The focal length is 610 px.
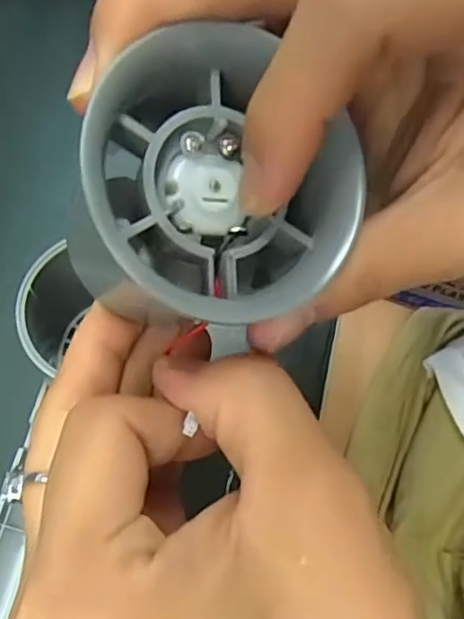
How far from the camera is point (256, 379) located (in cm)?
11.9

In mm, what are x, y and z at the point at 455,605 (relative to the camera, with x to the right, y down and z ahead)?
(129, 173, 354)

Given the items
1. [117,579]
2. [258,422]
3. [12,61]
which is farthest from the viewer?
[12,61]

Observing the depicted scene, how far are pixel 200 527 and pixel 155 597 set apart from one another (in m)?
0.016

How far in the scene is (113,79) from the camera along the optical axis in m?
0.107

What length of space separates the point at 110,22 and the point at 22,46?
222 millimetres

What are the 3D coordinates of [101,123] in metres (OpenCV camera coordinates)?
(-0.023, -0.033, 0.108)

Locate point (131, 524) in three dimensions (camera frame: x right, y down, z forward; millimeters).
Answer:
(-17, 37, 101)

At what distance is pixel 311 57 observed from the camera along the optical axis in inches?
4.13

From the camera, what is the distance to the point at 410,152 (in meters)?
0.139

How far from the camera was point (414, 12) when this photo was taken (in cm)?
10.3

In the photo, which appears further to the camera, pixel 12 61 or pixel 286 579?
pixel 12 61

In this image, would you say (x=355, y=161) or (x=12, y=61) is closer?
(x=355, y=161)

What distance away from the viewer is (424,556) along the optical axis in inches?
14.21

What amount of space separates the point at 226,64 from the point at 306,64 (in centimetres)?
2.3

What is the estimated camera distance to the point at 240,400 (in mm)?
116

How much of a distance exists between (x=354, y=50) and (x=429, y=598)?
0.341m

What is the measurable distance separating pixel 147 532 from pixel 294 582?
0.027 metres

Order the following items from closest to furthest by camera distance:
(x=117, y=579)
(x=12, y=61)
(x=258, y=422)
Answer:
(x=117, y=579), (x=258, y=422), (x=12, y=61)

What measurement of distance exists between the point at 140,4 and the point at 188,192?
0.034 meters

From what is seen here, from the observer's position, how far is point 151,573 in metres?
0.095

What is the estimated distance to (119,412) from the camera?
116 millimetres

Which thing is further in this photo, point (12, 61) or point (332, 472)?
point (12, 61)
